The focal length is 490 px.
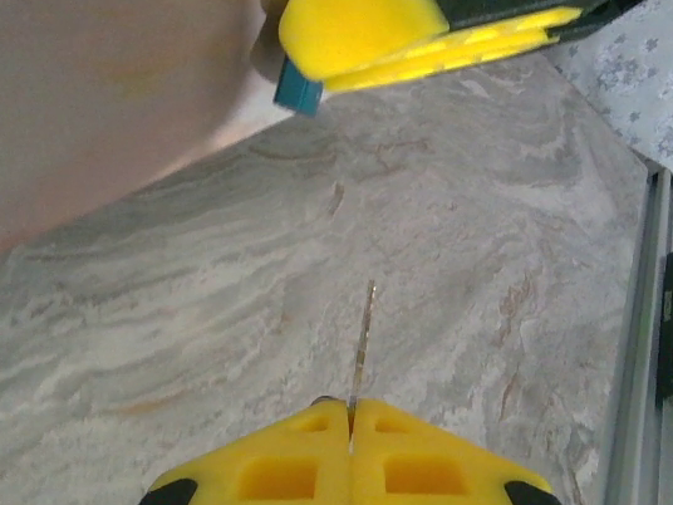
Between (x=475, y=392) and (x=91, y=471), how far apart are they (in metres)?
0.167

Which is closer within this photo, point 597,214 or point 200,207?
point 200,207

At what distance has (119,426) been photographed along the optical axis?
146 millimetres

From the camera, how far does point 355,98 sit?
311mm

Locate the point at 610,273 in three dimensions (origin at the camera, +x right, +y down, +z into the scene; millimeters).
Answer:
(215, 16, 385)

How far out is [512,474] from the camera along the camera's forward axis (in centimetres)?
6.6

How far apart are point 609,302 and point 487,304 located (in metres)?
0.141

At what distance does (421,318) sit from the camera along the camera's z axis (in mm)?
240

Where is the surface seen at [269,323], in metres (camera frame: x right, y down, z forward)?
(-0.026, 0.028, 0.192)

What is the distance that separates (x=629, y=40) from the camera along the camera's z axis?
21.98 inches

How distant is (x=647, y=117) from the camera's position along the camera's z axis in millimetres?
582

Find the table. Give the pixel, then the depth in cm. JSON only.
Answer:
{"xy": [187, 322], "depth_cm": 17.4}

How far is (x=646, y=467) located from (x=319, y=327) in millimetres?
217

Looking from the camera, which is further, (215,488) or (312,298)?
(312,298)

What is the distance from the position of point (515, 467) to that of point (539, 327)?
24.4 cm

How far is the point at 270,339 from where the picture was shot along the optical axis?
0.189m

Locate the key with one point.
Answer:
[364,327]

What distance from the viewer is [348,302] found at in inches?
8.65

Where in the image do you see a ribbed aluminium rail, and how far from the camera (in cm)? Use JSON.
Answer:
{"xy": [638, 359], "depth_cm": 33.3}

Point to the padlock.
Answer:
[300, 93]

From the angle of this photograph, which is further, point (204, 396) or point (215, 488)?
point (204, 396)
